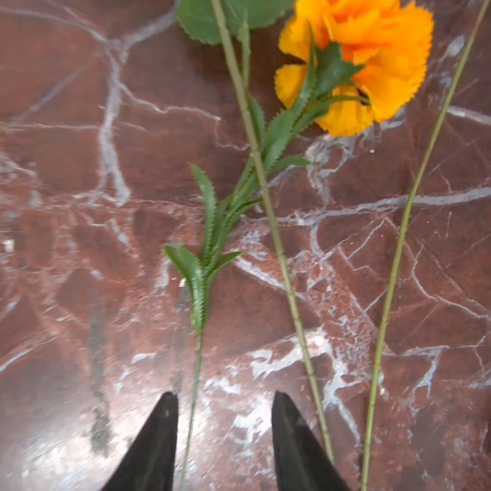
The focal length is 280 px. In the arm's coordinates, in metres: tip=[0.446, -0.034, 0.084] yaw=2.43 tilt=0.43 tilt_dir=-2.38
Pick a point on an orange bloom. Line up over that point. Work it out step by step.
Orange bloom: pixel (380, 33)
Going straight down, the gripper lands at: (219, 330)
Offset right in the image ≈ 0.064 m
Offset up in the image ≈ 0.130 m
Image right, in the arm's axes = (cos(yaw), sin(yaw)) = (cos(2.43), sin(2.43)) = (-0.757, 0.653)
Image up, in the arm's axes = (-sin(yaw), cos(yaw)) = (-0.653, -0.757)
Move = offset right × image right + offset up × image up = 0.064 × (-0.757, 0.653) + 0.130 × (-0.653, -0.757) = (-0.133, -0.057) m
Goal = tip + move = (0.446, -0.034) + (-0.133, -0.057) = (0.313, -0.091) m
Length of the move = √((-0.133)² + (-0.057)²) = 0.145 m
Lined up before moving (within 0.02 m)? 0.145 ≥ 0.02, so no
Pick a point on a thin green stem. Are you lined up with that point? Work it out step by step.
Thin green stem: pixel (467, 48)
Going straight down, the gripper lands at: (219, 330)
Offset right in the image ≈ 0.143 m
Offset up in the image ≈ 0.155 m
Image right, in the arm's axes = (cos(yaw), sin(yaw)) = (cos(2.43), sin(2.43)) = (-0.757, 0.653)
Image up, in the arm's axes = (-sin(yaw), cos(yaw)) = (-0.653, -0.757)
Move = offset right × image right + offset up × image up = 0.143 × (-0.757, 0.653) + 0.155 × (-0.653, -0.757) = (-0.209, -0.024) m
Goal = tip + move = (0.446, -0.034) + (-0.209, -0.024) = (0.237, -0.058) m
Length of the move = √((-0.209)² + (-0.024)²) = 0.210 m
Lined up (within 0.02 m)? 0.210 ≥ 0.02, so no
